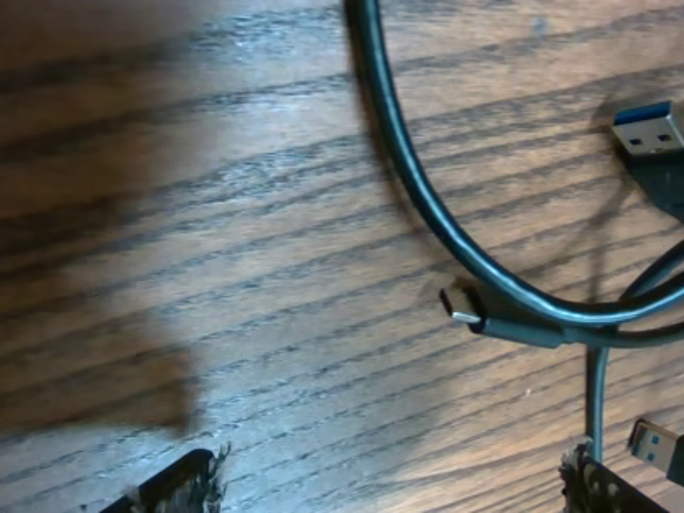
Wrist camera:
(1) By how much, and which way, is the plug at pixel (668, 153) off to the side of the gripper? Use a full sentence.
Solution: The side offset from the fingertips to the plug at pixel (668, 153) works out to 5.8 cm right.
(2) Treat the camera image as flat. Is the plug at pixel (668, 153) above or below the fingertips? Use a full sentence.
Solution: In the camera image, the plug at pixel (668, 153) is above the fingertips.
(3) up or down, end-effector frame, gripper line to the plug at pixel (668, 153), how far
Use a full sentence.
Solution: The TCP, moving up or down in the tool frame to center on the plug at pixel (668, 153), needs to go 4.9 cm up.
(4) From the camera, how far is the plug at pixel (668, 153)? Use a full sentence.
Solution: From where the picture was taken, the plug at pixel (668, 153) is about 11.4 cm away.
